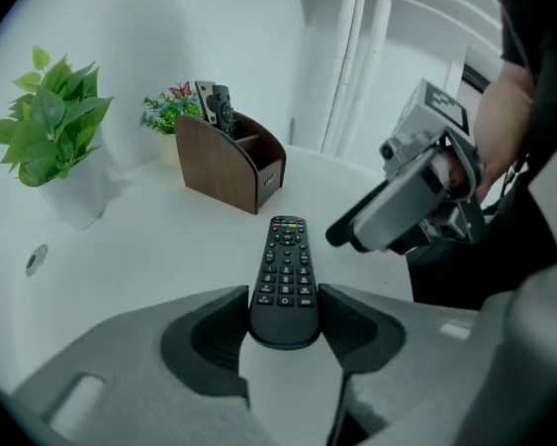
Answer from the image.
which nearer the point at (279,138) vs the container located at (231,163) = container located at (231,163)
camera-to-point at (340,299) distance (mm) = 69
the point at (374,322) depth (mm) = 45
the point at (239,240)/the point at (202,285) closer to camera = point at (202,285)
camera-to-point at (187,176) distance (mm) = 231
